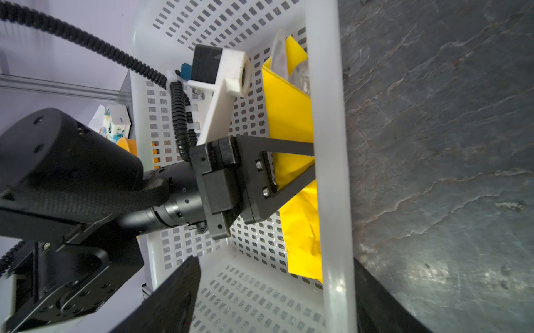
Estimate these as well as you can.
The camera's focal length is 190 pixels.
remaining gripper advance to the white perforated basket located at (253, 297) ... 69 millimeters
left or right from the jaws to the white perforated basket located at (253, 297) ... left
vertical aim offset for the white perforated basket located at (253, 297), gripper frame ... down: 151 millimeters
